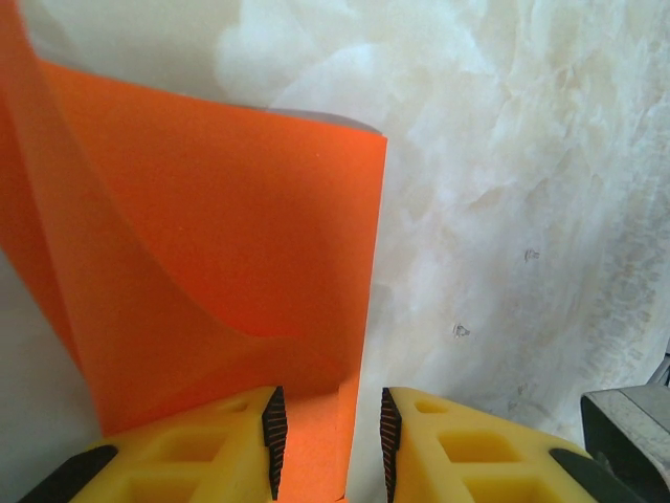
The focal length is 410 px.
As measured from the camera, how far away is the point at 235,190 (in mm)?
74

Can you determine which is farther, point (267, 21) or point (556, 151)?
point (556, 151)

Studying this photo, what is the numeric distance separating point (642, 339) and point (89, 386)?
1.503ft

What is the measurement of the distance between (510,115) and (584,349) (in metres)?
0.192

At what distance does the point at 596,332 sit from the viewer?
266 millimetres

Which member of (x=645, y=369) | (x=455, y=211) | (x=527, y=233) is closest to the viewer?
(x=455, y=211)

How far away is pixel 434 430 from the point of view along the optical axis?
0.230 feet

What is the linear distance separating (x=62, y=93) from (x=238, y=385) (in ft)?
0.196

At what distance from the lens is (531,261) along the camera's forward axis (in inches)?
6.78

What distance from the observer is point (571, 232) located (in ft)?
0.642

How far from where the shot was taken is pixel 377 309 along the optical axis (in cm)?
11.2

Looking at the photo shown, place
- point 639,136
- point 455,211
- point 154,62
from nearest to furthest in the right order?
point 154,62, point 455,211, point 639,136

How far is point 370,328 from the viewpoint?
0.111 meters

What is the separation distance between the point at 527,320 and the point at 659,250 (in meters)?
0.248

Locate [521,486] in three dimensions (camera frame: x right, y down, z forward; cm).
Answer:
(2.8, 3.3, 5.9)

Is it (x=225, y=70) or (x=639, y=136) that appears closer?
(x=225, y=70)

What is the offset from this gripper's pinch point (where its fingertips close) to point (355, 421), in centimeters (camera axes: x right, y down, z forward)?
(0.7, 1.3, 2.3)

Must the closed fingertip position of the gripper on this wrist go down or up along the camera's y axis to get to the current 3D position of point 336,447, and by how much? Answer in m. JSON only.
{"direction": "down", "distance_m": 0.018}

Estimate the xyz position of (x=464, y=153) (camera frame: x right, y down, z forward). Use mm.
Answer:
(41, -30, 122)

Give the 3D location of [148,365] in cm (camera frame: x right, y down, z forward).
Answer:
(-3.2, 1.9, 7.2)

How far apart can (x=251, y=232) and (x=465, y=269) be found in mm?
85

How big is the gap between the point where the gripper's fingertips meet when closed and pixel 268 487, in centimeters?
2.1

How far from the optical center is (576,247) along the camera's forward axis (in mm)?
205

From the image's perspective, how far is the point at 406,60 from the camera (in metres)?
0.098

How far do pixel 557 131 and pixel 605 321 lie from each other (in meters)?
0.178

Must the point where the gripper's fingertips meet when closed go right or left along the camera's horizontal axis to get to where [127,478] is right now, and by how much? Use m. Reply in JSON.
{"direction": "left", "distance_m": 0.029}
